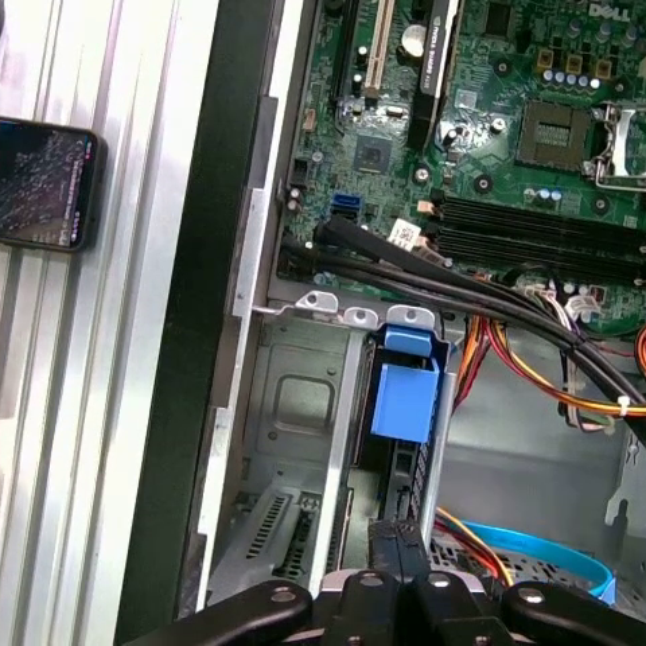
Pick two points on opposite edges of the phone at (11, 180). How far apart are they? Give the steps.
Real span ≈ 7.7 cm
Edges: (4, 240), (20, 120)
Span in pixels = √((20 - 4)² + (240 - 120)²) = 121 px
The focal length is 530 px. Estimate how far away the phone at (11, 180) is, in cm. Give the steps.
Depth = focal length · real span / span in pixels = 530 · 7.7 / 121 = 33.7 cm
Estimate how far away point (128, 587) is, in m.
0.175
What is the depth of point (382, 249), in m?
0.263
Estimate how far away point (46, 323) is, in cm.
35.0
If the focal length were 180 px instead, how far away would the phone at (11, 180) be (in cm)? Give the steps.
Depth = focal length · real span / span in pixels = 180 · 7.7 / 121 = 11.5 cm
